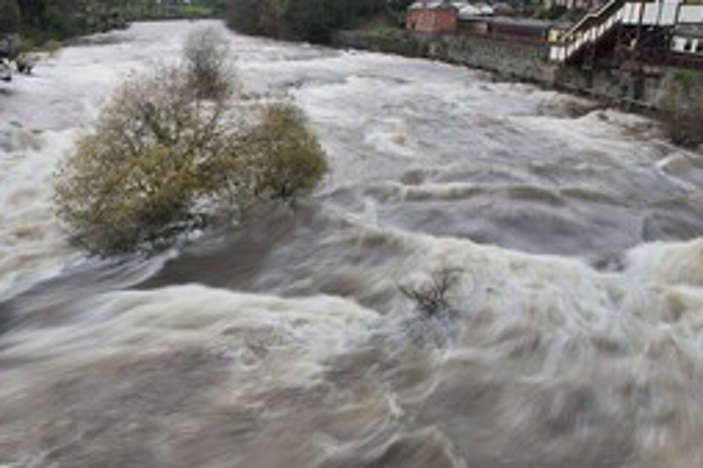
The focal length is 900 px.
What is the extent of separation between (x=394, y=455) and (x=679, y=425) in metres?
3.61

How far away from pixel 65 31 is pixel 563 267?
2156 inches

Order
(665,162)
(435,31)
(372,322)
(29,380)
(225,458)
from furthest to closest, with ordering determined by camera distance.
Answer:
(435,31) → (665,162) → (372,322) → (29,380) → (225,458)

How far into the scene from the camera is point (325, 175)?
23.6m

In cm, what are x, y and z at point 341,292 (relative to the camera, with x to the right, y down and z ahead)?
(-22, 105, 1638)

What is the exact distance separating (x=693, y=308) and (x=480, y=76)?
34436mm

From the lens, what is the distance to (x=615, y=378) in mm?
13321

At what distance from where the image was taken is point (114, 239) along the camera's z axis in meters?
18.6

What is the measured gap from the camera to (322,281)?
16.9 meters

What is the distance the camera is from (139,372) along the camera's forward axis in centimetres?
1296

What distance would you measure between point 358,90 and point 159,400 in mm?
30975

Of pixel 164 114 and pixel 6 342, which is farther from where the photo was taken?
pixel 164 114

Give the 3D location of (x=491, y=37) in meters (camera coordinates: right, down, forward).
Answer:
(7.09, -10.39, 51.97)

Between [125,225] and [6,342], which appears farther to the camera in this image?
[125,225]

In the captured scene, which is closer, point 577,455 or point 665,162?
point 577,455

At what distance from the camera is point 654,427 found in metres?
12.0

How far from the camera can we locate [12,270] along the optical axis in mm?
17847

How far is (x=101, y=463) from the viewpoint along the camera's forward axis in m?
10.5

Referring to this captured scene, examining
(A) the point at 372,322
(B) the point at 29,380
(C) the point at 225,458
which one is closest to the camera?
(C) the point at 225,458

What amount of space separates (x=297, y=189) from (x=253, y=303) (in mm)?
6532

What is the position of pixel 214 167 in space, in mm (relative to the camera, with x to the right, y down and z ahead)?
(-3066, -1475, 20051)

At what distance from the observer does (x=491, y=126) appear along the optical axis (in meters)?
33.4

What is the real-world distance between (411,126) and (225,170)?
1370 cm
